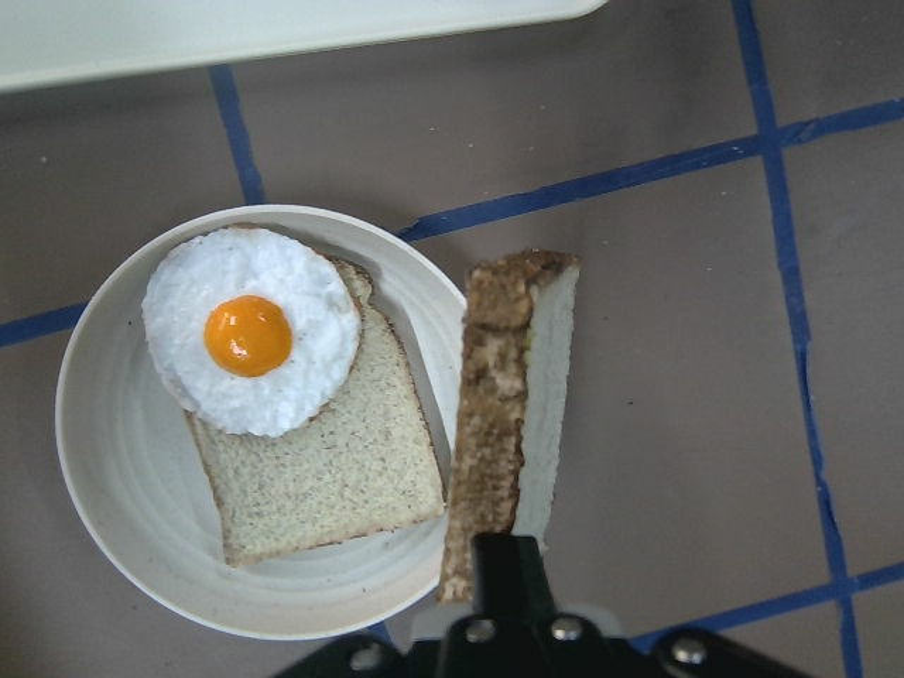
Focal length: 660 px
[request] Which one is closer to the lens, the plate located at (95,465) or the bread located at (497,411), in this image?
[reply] The bread.
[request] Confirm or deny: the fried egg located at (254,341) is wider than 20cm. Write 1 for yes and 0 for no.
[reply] 0
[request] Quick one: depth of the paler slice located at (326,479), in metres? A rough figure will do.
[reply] 0.30m.
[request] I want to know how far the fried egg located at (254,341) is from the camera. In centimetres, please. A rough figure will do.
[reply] 28cm.
